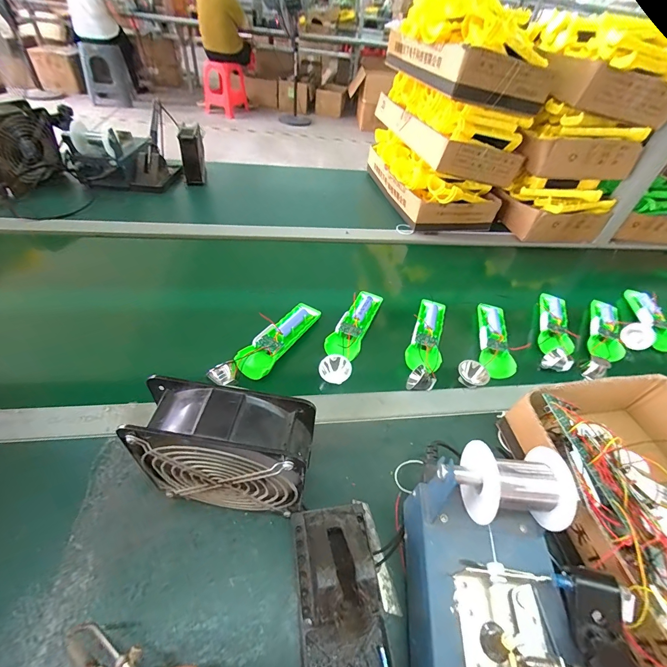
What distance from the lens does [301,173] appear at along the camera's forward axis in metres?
1.075

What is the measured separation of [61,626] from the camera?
28.9 cm

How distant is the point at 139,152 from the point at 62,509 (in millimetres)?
822

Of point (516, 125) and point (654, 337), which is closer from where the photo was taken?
point (654, 337)

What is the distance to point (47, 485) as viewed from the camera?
14.26 inches

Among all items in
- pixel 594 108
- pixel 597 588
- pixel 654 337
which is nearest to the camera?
pixel 597 588

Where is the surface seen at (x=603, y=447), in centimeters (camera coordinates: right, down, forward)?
(28.8, 12.2, 36.5)

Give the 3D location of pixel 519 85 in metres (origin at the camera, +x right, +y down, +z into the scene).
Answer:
(0.353, -0.471, 0.644)

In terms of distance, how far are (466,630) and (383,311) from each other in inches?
32.36

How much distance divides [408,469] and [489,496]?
131 mm

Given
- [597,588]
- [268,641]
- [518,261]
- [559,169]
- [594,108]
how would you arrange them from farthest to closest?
[518,261] → [559,169] → [594,108] → [268,641] → [597,588]

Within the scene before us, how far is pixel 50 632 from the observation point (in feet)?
0.938

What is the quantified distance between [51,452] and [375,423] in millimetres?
376

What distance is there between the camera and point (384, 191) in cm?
97.9

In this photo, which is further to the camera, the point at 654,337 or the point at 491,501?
the point at 654,337

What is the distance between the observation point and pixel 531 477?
0.292m

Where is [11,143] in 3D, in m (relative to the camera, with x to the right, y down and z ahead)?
(-0.700, -0.412, 0.740)

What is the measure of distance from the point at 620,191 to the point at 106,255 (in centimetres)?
127.1

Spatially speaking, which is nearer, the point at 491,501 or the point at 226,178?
the point at 491,501

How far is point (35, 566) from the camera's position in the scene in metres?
0.315

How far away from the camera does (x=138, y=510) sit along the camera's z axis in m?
0.354

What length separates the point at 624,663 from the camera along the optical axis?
226mm

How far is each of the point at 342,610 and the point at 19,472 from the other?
0.364 meters
